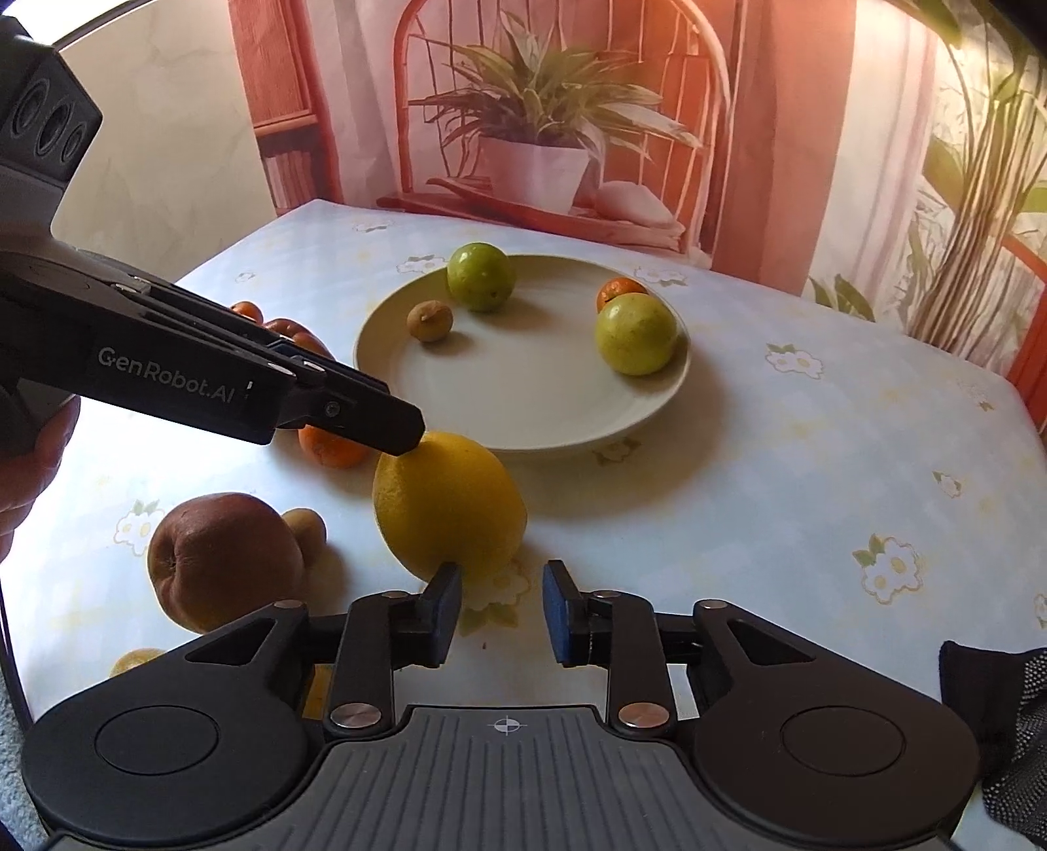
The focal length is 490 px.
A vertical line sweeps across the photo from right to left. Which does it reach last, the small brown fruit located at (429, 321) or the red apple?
the red apple
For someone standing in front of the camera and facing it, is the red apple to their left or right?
right
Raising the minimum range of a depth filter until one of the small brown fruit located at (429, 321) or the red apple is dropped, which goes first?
the red apple
